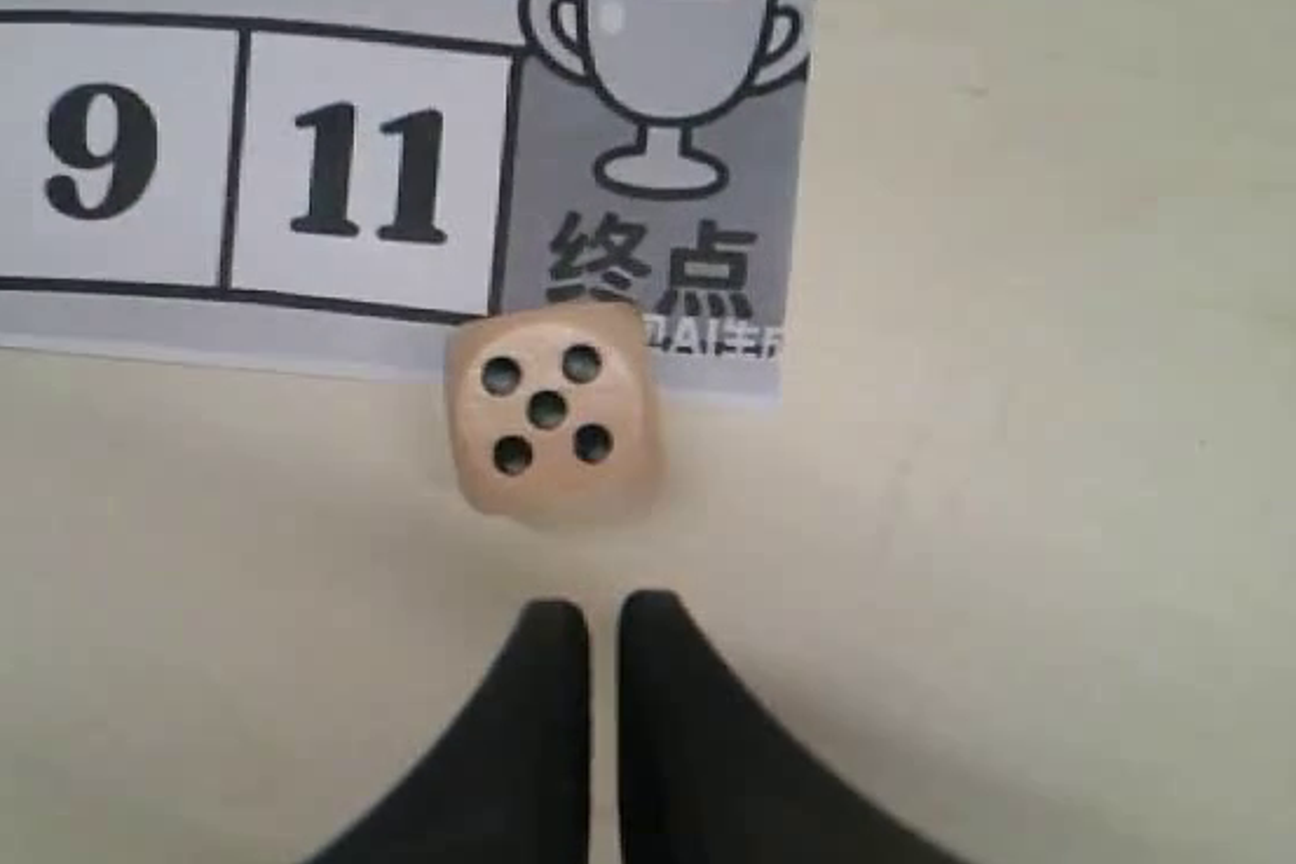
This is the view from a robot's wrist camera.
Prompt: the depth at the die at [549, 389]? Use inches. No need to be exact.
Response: 6 inches

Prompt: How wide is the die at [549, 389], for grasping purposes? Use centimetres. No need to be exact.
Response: 3 centimetres

